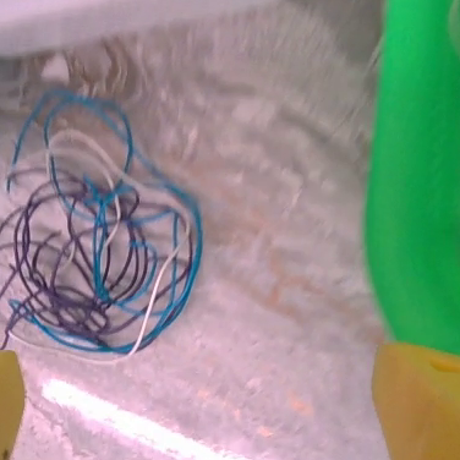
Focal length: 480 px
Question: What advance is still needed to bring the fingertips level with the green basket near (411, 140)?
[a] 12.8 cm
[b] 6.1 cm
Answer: b

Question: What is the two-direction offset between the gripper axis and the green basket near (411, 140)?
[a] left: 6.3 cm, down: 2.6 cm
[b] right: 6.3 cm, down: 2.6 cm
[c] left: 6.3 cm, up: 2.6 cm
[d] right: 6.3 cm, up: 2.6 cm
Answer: d

